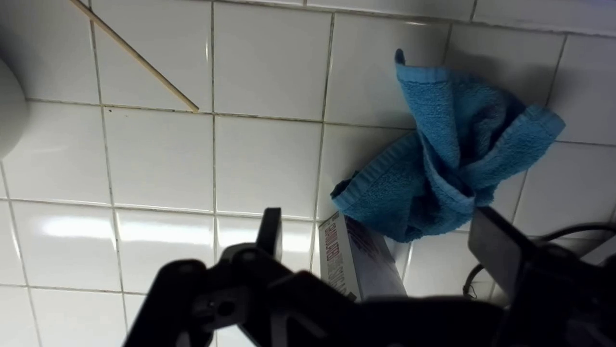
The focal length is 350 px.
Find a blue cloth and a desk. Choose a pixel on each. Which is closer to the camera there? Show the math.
Blue cloth: pixel (444, 154), depth ~ 30.4 cm
Desk: pixel (265, 163), depth ~ 37.4 cm
Comparison: 30.4 < 37.4
Closer: blue cloth
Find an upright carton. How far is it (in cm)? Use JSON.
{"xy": [339, 255], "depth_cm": 29.8}
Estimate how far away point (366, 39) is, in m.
0.334
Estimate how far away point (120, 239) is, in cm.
40.4
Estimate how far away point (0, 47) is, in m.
0.337
